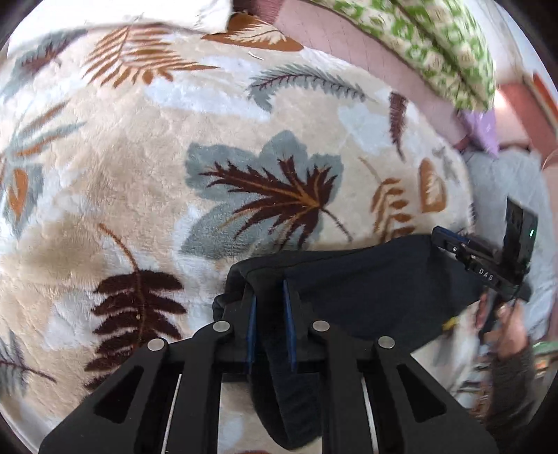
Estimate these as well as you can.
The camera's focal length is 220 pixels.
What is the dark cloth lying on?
The dark cloth is lying on fabric with a leaf pattern.
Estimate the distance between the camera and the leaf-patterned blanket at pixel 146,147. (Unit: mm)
approx. 136 mm
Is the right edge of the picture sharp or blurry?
The right edge looks blurry.
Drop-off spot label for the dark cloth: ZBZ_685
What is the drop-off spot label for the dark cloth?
ZBZ_685
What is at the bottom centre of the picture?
Black gripper fingers with round fasteners are at the bottom centre.
